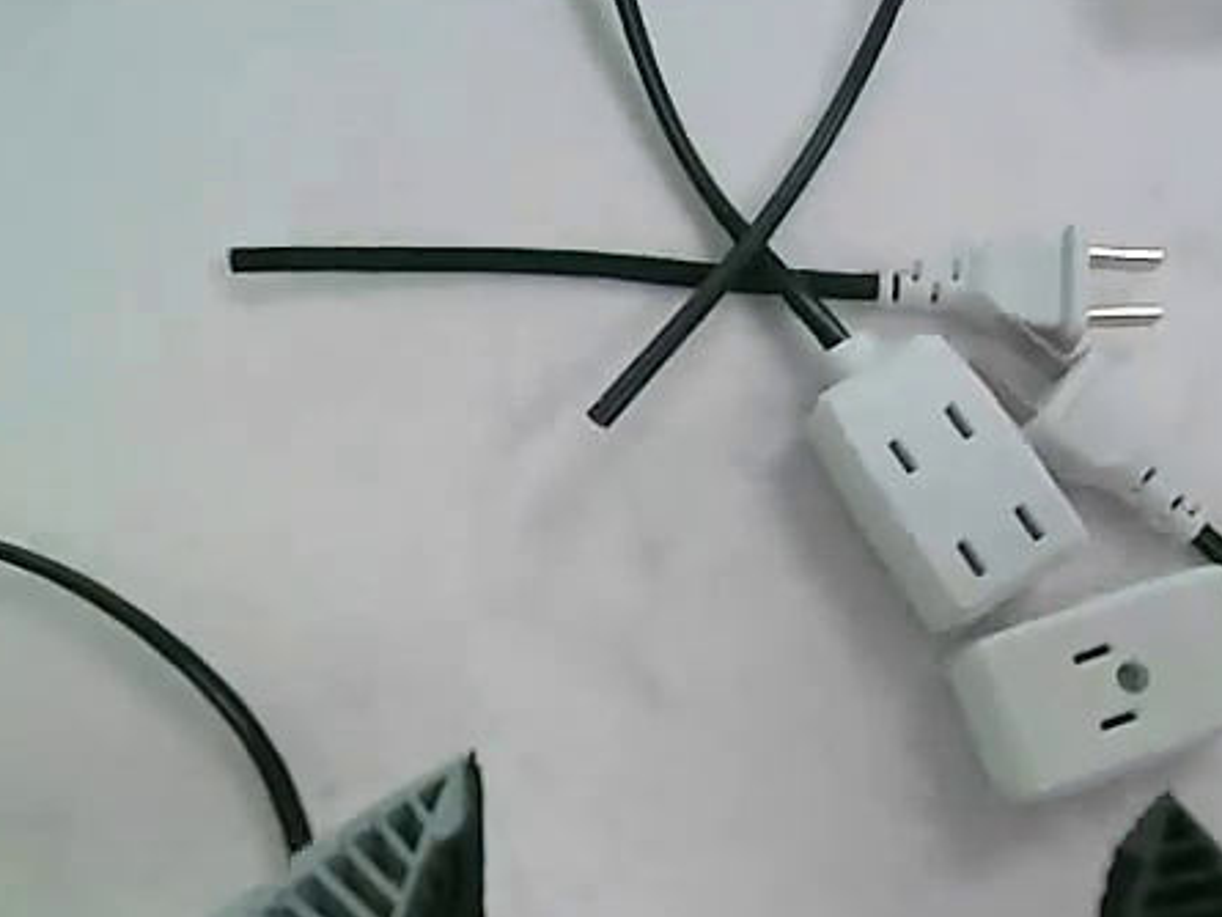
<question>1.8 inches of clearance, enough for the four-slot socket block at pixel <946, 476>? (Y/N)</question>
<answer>Y</answer>
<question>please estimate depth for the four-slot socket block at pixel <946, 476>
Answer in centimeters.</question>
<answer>roughly 21.9 centimeters</answer>
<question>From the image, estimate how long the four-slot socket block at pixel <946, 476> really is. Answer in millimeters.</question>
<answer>roughly 53 millimeters</answer>
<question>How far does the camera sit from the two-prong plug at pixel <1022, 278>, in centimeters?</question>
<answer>roughly 23.4 centimeters</answer>
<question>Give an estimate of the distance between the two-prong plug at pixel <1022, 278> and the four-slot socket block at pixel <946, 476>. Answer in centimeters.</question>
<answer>roughly 4.5 centimeters</answer>
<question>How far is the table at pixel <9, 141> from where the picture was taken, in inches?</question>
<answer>roughly 10.5 inches</answer>
